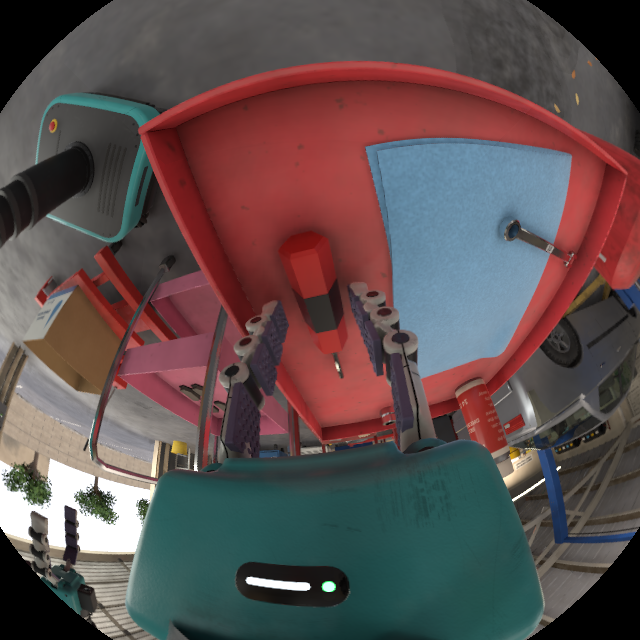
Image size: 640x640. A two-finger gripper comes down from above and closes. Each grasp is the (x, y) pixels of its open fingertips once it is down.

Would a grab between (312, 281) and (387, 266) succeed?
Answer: No

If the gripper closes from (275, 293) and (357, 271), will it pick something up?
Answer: Yes

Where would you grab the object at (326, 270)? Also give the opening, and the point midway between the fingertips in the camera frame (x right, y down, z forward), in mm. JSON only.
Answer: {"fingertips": [[283, 301], [354, 286]], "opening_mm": 53, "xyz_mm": [-1, -19, 165]}

